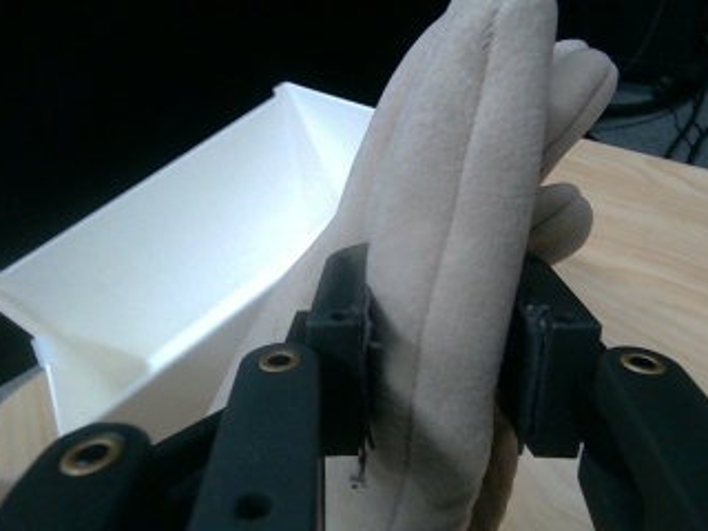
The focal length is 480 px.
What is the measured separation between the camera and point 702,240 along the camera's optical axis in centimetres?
33.3

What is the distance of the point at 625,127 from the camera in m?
1.454

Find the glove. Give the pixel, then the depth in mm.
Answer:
(448,332), 75 mm

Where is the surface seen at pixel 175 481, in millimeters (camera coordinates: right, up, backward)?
(-23, -29, -65)

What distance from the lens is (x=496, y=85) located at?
0.237 feet

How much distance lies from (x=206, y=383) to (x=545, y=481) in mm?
194

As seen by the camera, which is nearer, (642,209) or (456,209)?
(456,209)

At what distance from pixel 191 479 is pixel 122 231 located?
376 millimetres

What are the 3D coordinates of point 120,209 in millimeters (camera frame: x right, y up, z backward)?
(-184, 45, -392)

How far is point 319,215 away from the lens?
0.487 m

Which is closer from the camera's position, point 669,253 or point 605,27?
point 669,253

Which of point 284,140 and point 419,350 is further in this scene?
point 284,140

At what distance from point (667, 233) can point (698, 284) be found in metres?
0.053

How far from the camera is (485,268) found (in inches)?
2.91

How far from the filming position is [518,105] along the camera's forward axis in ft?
0.235

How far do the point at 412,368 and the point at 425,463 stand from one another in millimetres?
15

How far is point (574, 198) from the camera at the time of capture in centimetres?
9.4

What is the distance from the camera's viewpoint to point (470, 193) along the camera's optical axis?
7.4 cm
